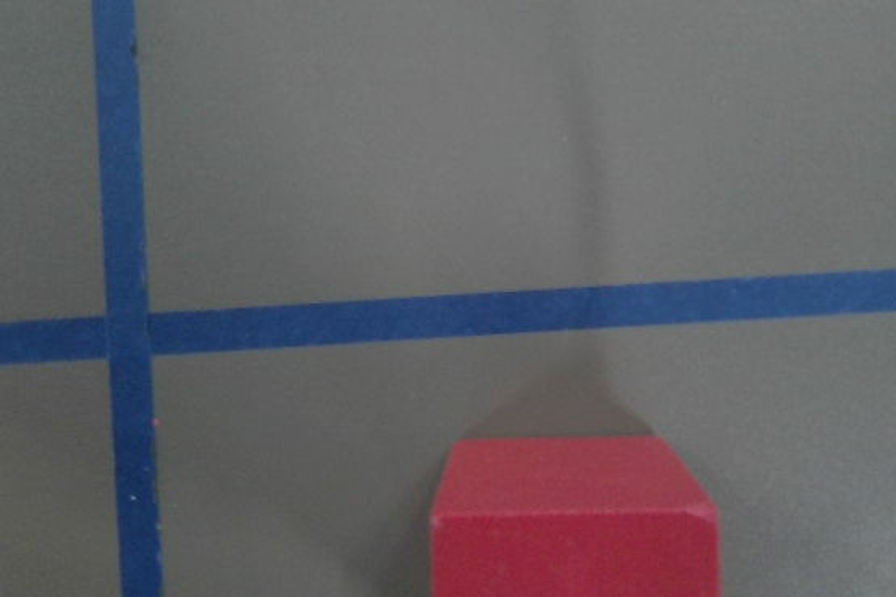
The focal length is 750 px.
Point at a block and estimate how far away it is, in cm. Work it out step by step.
Position in the image: (598, 526)
Edges: (431, 528), (717, 528)
Span in the image = 717 − 431 = 286 px
True span ≈ 5.0 cm
Distance = focal length × true span / span in the image = 750 × 5.0 / 286 = 13.1 cm
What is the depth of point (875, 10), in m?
0.182
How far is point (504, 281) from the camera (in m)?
0.181
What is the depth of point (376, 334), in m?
0.180
